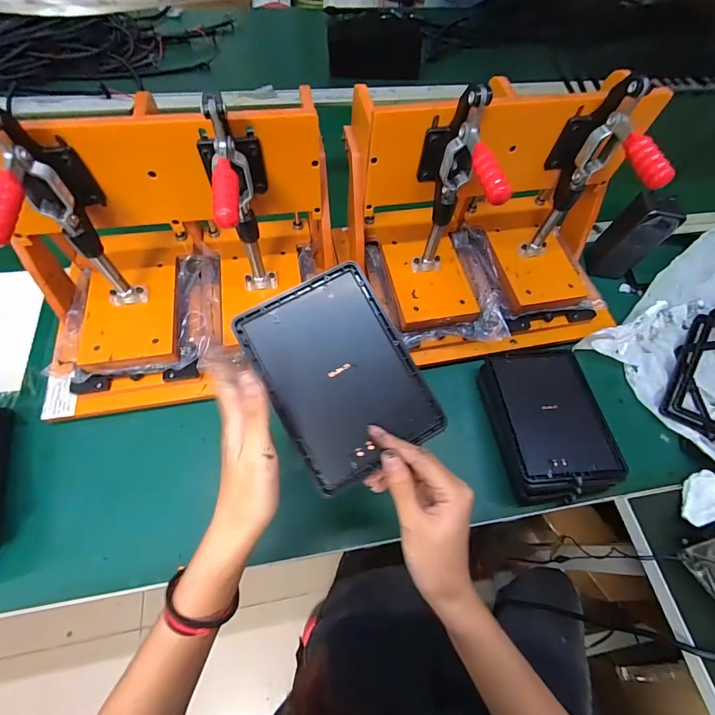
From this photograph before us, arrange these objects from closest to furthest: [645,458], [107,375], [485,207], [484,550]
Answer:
[107,375]
[645,458]
[485,207]
[484,550]

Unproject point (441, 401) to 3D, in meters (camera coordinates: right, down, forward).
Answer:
(0.117, 0.061, 0.507)

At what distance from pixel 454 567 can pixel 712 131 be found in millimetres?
1370

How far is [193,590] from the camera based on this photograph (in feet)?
0.82

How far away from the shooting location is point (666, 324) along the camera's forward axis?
52.4 centimetres

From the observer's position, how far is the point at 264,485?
243 mm

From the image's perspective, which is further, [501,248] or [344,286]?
[501,248]

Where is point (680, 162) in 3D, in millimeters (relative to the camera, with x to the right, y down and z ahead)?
(937, -566, 1065)

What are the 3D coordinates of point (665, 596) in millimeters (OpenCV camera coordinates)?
(328, 254, 390)

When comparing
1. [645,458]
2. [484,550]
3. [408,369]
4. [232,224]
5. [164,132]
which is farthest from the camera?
[484,550]

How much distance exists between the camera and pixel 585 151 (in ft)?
1.29

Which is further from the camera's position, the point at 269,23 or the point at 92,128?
the point at 269,23

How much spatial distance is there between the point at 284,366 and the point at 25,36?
38.66 inches

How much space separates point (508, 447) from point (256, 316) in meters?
0.32

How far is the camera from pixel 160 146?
0.37 meters

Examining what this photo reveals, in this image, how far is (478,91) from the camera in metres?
0.31

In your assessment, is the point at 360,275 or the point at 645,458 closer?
the point at 360,275

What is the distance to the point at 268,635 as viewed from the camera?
93.7cm

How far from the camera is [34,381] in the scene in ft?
1.55

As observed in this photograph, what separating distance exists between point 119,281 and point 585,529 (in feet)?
3.63

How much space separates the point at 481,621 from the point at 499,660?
1.20 inches

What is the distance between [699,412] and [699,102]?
92.8 cm

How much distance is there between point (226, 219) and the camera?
0.903 ft
